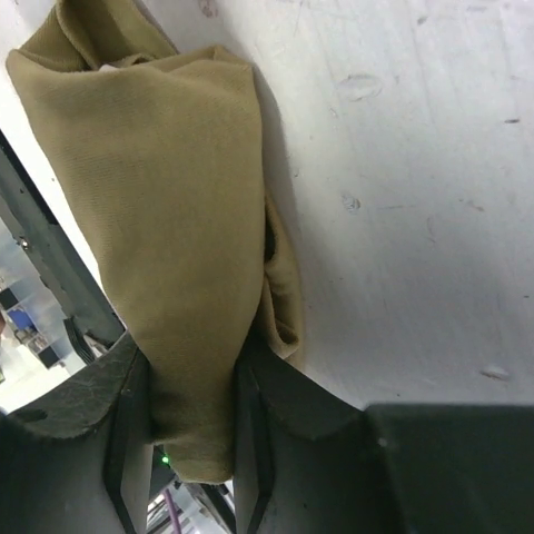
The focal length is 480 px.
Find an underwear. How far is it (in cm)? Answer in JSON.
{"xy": [168, 201], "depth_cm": 8.7}
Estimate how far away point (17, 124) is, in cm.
21.6
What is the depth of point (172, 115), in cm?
8.1
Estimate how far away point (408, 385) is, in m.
0.103
